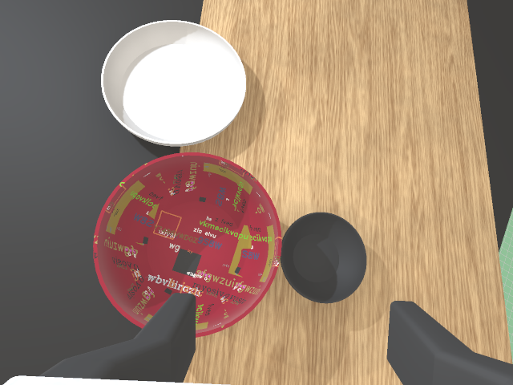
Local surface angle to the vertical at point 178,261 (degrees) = 90
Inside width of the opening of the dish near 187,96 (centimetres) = 14.6
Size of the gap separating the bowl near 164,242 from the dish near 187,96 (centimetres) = 3.4
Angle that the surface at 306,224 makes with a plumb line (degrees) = 38
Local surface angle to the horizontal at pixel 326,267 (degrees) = 0
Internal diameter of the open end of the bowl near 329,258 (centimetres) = 8.3
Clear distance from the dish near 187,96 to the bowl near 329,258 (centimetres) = 12.0
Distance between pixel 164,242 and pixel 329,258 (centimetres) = 16.7
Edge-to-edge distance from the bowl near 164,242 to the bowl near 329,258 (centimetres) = 1.2
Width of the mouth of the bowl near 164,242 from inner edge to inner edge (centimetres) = 14.1
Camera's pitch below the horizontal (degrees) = 73
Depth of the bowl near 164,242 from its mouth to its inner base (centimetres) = 6.4
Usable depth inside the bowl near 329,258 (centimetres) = 2.4
